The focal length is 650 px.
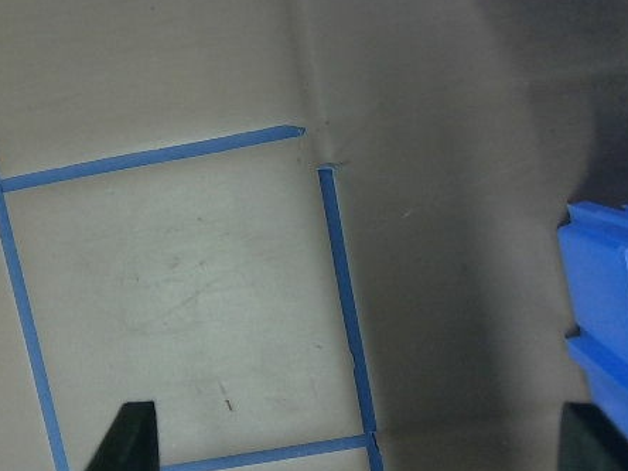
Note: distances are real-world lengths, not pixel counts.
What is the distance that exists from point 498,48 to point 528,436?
284 millimetres

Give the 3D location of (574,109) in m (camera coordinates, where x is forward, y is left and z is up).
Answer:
(0.458, -0.181, 0.088)

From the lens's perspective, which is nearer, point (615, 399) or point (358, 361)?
point (615, 399)

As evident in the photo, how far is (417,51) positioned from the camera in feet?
1.487

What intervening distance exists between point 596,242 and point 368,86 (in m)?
0.180

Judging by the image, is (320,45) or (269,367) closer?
(320,45)

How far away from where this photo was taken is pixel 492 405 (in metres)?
0.495

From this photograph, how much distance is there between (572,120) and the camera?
0.459 m

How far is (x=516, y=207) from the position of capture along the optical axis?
47.0cm

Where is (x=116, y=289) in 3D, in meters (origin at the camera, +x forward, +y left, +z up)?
(0.486, 0.147, -0.040)

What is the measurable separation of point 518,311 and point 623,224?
0.363 ft

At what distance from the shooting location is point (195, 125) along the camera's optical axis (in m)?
0.464

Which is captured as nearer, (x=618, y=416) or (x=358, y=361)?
(x=618, y=416)

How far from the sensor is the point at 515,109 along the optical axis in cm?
45.9

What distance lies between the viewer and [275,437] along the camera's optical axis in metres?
0.503

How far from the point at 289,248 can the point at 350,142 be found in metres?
0.089

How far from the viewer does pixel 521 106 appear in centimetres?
45.8

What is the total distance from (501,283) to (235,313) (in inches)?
7.68

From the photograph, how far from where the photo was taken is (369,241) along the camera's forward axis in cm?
47.6

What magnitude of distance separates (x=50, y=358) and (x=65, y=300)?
0.048 meters

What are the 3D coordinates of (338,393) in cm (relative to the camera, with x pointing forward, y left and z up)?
(49.6, -1.8, -11.8)
